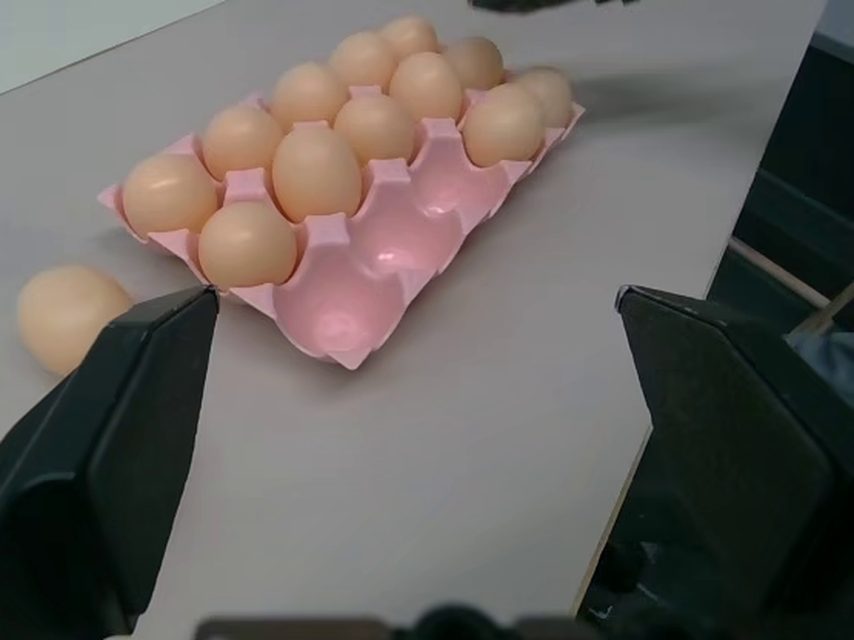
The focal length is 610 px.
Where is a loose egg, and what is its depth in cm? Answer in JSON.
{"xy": [70, 319], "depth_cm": 20.4}
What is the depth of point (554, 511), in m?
0.206
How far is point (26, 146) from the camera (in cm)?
30.9
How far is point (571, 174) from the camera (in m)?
0.340
